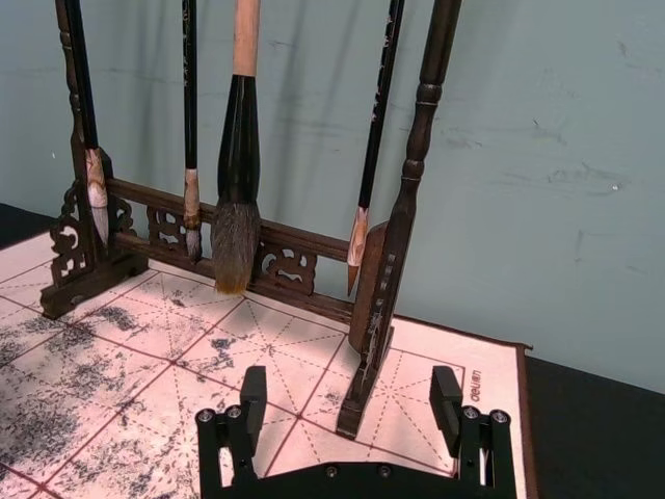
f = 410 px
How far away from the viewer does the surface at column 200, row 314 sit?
357 millimetres
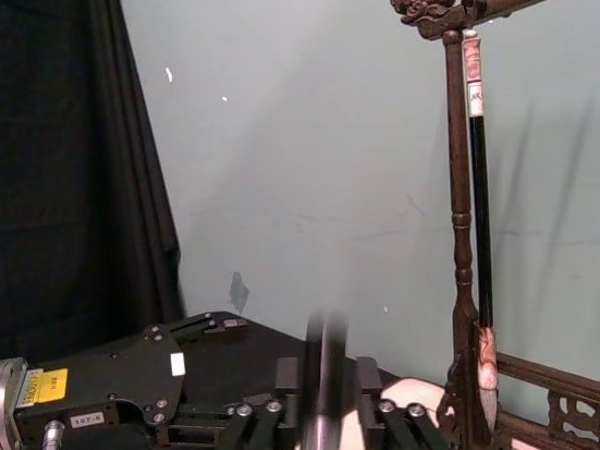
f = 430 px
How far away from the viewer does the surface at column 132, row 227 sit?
874 millimetres
